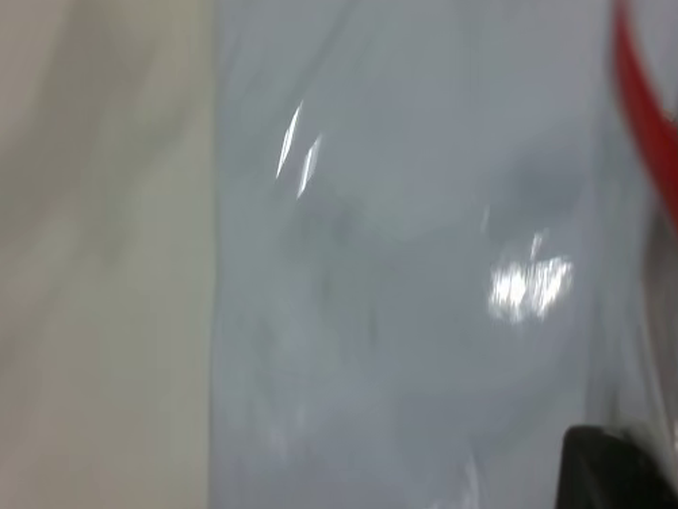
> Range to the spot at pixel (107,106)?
Roughly 36.2 cm.
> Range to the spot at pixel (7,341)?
Roughly 38.5 cm.
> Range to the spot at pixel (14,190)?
Roughly 41.0 cm.
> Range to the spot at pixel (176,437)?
Roughly 28.7 cm.
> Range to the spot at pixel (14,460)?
Roughly 36.1 cm.
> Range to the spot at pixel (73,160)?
Roughly 37.3 cm.
